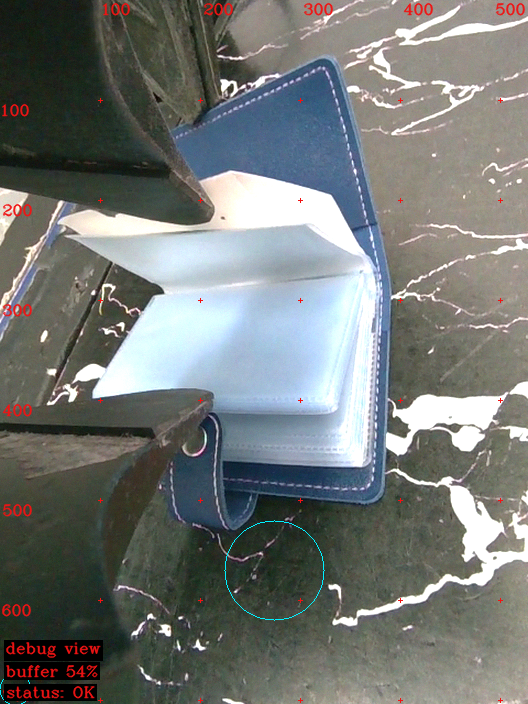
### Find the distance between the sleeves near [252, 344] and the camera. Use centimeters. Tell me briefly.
The camera is 16.0 centimetres from the sleeves near [252, 344].

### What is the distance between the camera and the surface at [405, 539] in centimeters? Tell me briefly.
13.8 centimetres from the camera.

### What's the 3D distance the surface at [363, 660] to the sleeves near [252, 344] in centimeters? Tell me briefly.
That's roughly 9.4 centimetres.

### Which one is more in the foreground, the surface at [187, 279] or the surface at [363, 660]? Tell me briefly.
That would be the surface at [363, 660].

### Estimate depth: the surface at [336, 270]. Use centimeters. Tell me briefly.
16.4 centimetres, roughly.

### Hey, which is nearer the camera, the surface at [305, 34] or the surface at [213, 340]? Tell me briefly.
The nearer one is the surface at [213, 340].

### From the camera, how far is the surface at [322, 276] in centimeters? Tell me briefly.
Estimated at 16.8 centimetres.

